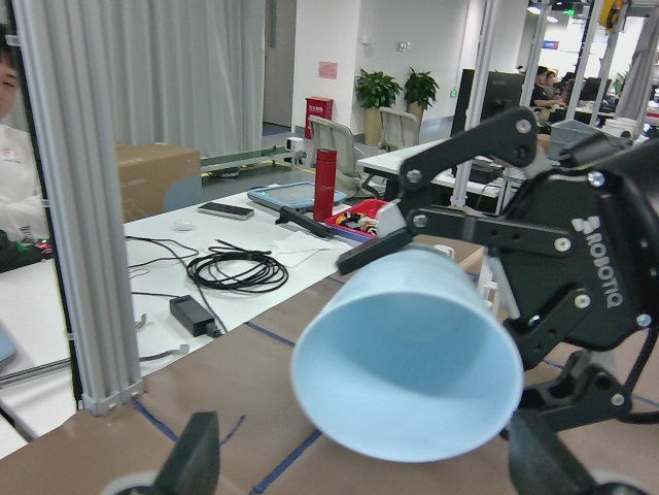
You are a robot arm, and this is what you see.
> In this image, is the spot at pixel (237, 275) over 200 cm away from the camera?
no
> I want the one farther from the camera, the spot at pixel (2, 344) or the spot at pixel (577, 416). Reply in plain English.
For the spot at pixel (2, 344) versus the spot at pixel (577, 416), the deeper object is the spot at pixel (2, 344).
> Check whether the distance from the camera to the spot at pixel (518, 119) is below 15 cm.
no
> which is nearer, the spot at pixel (111, 352) or the spot at pixel (379, 345)
Reply in plain English.
Measured from the camera, the closer of the spot at pixel (111, 352) and the spot at pixel (379, 345) is the spot at pixel (379, 345).
> Depth to the spot at pixel (380, 392), please. Reply in plain English.
The image puts the spot at pixel (380, 392) at a depth of 21.1 cm.
> Roughly how far is the spot at pixel (2, 344) from the spot at pixel (379, 345) in the actual scene? Reply in plain English.
The estimated distance from the spot at pixel (379, 345) to the spot at pixel (2, 344) is 75.0 cm.
